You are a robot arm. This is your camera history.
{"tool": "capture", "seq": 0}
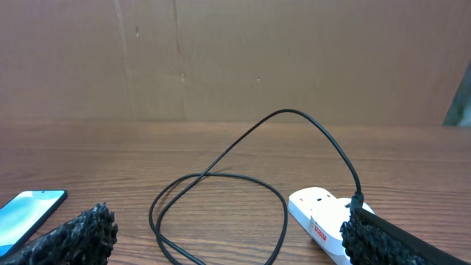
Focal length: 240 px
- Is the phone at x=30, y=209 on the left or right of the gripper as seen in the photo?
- Left
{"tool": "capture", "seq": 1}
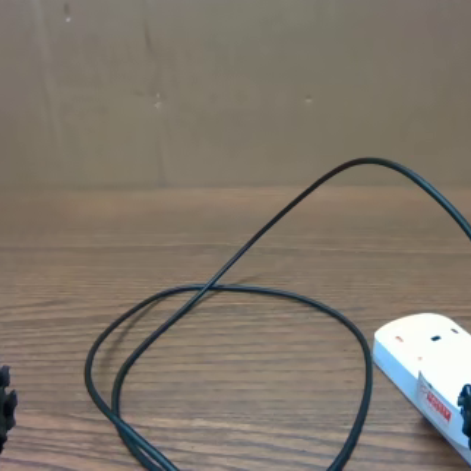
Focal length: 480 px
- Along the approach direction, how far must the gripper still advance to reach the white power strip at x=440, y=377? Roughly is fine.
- Approx. 13 cm
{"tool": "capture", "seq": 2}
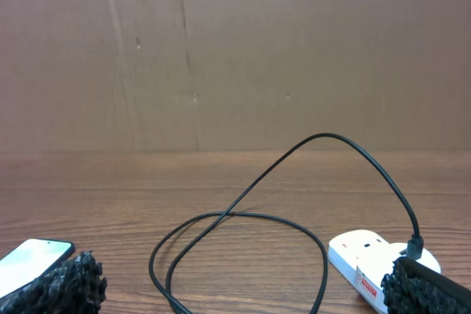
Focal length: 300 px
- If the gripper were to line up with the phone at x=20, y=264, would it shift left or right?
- Left
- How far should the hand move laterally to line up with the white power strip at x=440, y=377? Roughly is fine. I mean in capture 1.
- Right: 11 cm
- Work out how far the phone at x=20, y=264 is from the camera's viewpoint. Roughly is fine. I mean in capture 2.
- Approx. 35 cm
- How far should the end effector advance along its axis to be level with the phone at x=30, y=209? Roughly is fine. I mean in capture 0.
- Approx. 19 cm
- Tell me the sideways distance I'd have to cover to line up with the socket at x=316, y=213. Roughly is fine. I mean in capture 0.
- Right: 10 cm
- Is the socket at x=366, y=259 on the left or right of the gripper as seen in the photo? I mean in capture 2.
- Right
